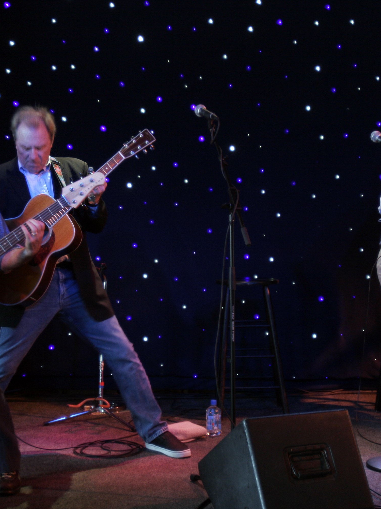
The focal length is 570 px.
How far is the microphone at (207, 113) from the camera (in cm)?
255.5
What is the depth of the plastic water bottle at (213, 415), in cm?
351.8
